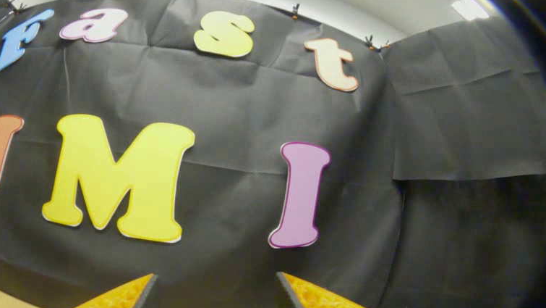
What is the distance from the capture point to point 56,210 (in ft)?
1.216

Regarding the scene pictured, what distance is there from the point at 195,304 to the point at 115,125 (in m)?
0.603

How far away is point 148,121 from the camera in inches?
21.04

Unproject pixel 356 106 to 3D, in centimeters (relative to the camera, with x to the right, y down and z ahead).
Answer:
(31.1, -19.8, 80.2)

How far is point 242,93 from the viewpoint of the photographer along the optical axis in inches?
26.54

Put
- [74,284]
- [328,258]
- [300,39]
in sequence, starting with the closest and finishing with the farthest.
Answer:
[74,284] → [328,258] → [300,39]

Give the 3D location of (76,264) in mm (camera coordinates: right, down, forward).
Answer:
(-483, 311, 359)

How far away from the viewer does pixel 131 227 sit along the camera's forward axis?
0.450 metres

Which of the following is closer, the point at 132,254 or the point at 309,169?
the point at 132,254

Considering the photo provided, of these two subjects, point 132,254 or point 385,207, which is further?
point 385,207

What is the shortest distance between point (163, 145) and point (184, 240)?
0.907ft

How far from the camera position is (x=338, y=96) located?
0.794 m

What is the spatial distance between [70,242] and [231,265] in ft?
1.435

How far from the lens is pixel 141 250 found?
0.447m

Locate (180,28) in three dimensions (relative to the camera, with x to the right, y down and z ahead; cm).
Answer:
(-27.5, -49.8, 63.8)

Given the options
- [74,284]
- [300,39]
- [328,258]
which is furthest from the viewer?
[300,39]

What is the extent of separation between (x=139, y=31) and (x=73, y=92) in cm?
32.1

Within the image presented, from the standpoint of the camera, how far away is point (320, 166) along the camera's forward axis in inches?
26.68

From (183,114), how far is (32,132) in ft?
1.497

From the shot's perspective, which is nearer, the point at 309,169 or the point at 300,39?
the point at 309,169

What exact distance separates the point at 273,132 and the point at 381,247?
607 mm

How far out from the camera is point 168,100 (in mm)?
572

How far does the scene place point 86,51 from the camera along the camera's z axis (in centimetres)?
48.2
